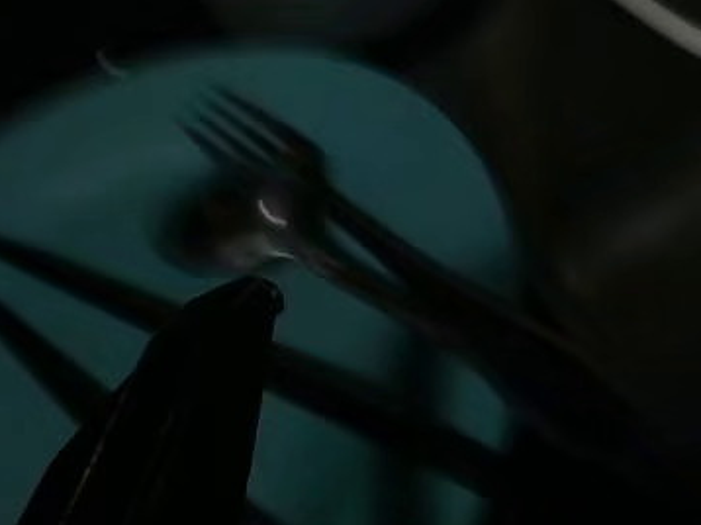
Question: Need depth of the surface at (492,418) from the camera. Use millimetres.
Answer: The depth is 171 mm.

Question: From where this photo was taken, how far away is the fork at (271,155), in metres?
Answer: Looks like 0.237 m.

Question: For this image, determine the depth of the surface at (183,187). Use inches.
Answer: Approximately 9.7 in.

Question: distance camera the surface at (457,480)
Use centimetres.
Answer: The depth is 16.4 cm.

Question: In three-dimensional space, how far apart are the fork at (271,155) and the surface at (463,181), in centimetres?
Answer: Best guess: 6.5 cm.

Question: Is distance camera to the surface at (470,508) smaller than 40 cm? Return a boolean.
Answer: True

